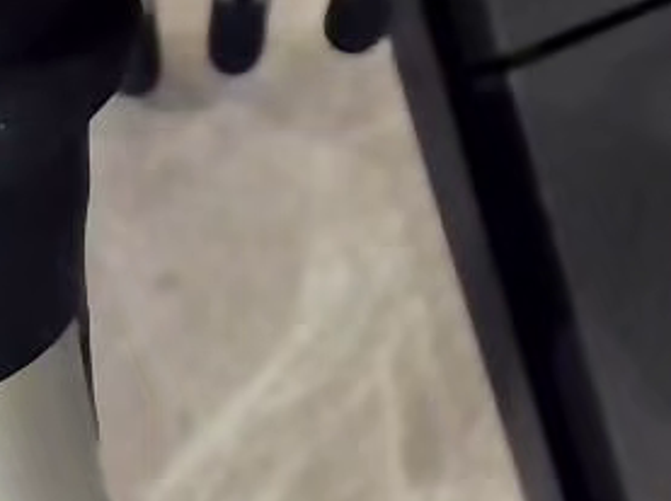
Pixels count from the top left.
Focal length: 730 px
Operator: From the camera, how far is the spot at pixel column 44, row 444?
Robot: 73 mm
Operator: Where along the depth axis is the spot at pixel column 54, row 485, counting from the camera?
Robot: 76 mm
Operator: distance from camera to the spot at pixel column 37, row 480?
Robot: 74 mm
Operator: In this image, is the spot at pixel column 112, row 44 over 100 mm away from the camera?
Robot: no
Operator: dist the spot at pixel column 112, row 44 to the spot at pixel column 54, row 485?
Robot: 47 mm
